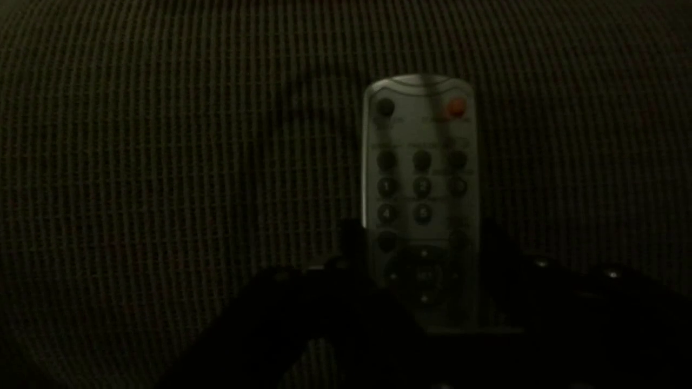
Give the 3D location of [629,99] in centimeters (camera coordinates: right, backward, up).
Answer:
(13.7, -19.4, 4.7)

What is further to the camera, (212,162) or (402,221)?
(212,162)

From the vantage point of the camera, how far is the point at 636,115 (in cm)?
19.2

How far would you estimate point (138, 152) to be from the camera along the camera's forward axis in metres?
0.189

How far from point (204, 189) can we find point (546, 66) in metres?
0.178

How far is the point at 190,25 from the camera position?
0.205 metres

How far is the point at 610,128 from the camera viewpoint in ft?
0.625

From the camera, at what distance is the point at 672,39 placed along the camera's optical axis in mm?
205

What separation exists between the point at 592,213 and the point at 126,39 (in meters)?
0.244

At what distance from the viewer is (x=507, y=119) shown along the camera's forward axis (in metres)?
0.190

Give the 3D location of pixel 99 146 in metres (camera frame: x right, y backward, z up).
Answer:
(-0.117, -0.187, 0.024)

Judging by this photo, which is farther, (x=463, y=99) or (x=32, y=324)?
(x=32, y=324)

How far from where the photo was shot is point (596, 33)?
205 millimetres

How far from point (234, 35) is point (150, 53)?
4.3cm

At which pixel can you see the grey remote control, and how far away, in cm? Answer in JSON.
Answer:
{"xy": [421, 129], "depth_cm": 15.6}

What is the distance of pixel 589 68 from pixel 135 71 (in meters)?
0.224

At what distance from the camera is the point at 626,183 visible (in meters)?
0.188
